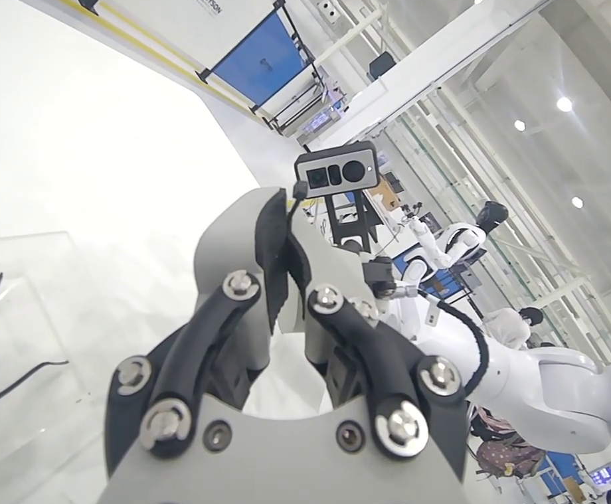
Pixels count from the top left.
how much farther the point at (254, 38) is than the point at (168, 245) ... 9.3 feet
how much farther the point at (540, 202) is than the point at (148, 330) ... 16.3 feet
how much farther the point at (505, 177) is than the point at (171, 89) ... 15.9 feet
